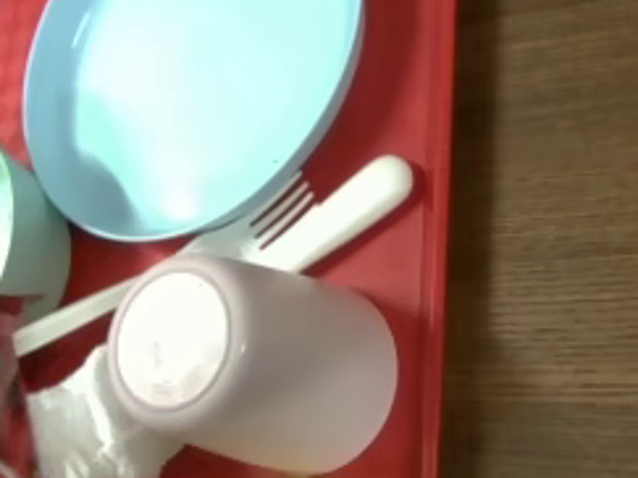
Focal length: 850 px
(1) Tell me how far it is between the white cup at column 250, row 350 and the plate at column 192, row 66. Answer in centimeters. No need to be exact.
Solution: Looks like 20cm.
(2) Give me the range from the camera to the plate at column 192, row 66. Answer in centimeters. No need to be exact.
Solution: Somewhere near 39cm.
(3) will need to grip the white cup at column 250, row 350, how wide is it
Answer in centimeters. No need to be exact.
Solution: About 6cm.
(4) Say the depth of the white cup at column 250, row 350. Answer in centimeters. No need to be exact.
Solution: Somewhere near 25cm.
